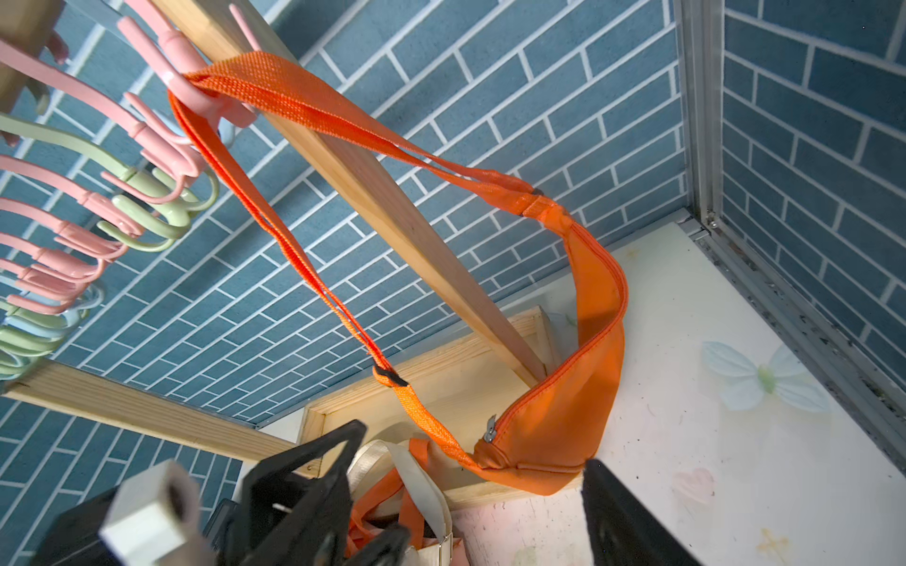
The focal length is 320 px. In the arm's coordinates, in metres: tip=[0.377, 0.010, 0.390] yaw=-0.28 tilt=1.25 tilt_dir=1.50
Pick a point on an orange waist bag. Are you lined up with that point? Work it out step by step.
Orange waist bag: pixel (564, 416)
Where the gripper would land if lowered vertically: (651, 562)
Gap right in the image ≈ -0.022 m
Gap up in the image ≈ 0.100 m
Image right, in the arm's axes = (cos(yaw), sin(yaw)) = (cos(-0.28), sin(-0.28)) = (0.961, -0.276)
Image up, in the arm's axes = (-sin(yaw), cos(yaw)) = (0.276, 0.961)
Move = gap right * image right + gap up * image up = -0.022 * (0.961, -0.276) + 0.100 * (0.276, 0.961) = (0.006, 0.102) m
New position = tip + move = (0.377, 0.010) + (0.006, 0.102) = (0.383, 0.112) m
Length of the move = sqrt(0.006^2 + 0.102^2) = 0.102 m
Lined up (within 0.02 m)? 0.102 >= 0.02, so no
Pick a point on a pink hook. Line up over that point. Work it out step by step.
Pink hook: pixel (196, 92)
Where the gripper would land if lowered vertically: (651, 562)
Gap right in the image ≈ -0.069 m
Gap up in the image ≈ 0.129 m
Image right, in the arm's axes = (cos(yaw), sin(yaw)) = (cos(-0.28), sin(-0.28)) = (0.961, -0.276)
Image up, in the arm's axes = (-sin(yaw), cos(yaw)) = (0.276, 0.961)
Move = gap right * image right + gap up * image up = -0.069 * (0.961, -0.276) + 0.129 * (0.276, 0.961) = (-0.031, 0.143) m
New position = tip + move = (0.377, 0.010) + (-0.031, 0.143) = (0.346, 0.153) m
Length of the move = sqrt((-0.031)^2 + 0.143^2) = 0.146 m
Lined up already (within 0.02 m)? 0.146 >= 0.02, so no
